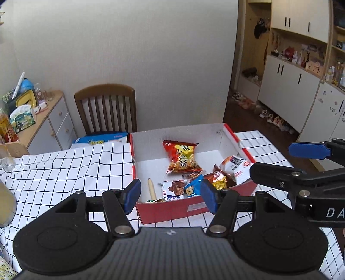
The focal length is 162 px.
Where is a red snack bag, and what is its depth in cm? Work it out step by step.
Location: (182, 157)
Endpoints: (179, 141), (184, 172)
Apparent span = √((184 - 179)² + (172 - 141)²) = 31 px
Actual span ≈ 8.6 cm
Depth = focal length · actual span / apparent span = 162 · 8.6 / 31 = 44.9 cm
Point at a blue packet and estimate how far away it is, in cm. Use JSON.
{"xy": [192, 187], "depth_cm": 35.9}
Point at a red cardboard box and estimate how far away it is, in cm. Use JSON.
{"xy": [185, 207], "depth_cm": 30.3}
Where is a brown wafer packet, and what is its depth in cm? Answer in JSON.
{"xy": [173, 187], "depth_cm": 37.8}
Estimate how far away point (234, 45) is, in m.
0.99
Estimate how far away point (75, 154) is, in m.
0.49
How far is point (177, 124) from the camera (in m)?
1.34
